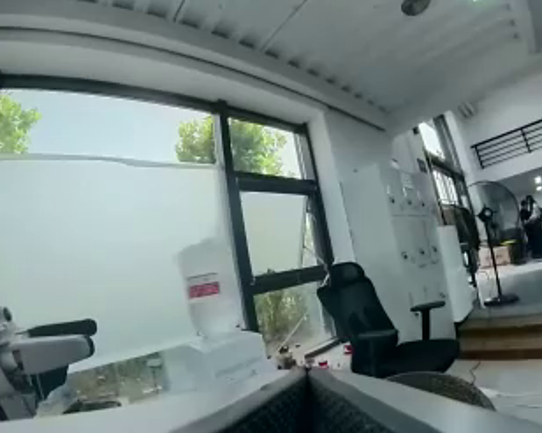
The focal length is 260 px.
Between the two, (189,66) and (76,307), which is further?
(189,66)

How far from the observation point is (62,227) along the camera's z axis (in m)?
1.404

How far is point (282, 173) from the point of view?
2500 mm

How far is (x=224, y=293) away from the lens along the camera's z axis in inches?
48.80

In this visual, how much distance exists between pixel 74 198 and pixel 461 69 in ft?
12.228

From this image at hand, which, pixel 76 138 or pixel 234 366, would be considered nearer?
pixel 234 366

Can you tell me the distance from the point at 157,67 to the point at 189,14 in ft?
1.443

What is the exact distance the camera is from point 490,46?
1942 millimetres

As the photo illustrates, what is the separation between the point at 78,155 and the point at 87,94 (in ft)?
1.597

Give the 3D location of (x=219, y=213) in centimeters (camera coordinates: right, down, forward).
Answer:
(-39.0, -2.1, 200.2)

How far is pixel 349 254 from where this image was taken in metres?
2.275

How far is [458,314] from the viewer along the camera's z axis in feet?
7.239

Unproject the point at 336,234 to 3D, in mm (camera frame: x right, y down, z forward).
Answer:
(609, 169, 2399)

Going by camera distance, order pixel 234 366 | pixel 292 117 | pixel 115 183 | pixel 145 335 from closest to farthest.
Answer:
1. pixel 234 366
2. pixel 145 335
3. pixel 115 183
4. pixel 292 117

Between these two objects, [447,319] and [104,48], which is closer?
[104,48]

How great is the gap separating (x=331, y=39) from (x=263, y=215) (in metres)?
1.620

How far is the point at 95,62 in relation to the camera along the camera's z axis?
1.517m

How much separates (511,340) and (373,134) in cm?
270.8

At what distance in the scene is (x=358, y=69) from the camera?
2401mm

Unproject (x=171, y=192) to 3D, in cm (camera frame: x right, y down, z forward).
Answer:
(-69.7, -16.9, 184.2)

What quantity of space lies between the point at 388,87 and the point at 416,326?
2.538 m

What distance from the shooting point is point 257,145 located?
241.5cm

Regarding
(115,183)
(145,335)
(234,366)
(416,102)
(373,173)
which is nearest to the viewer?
(234,366)
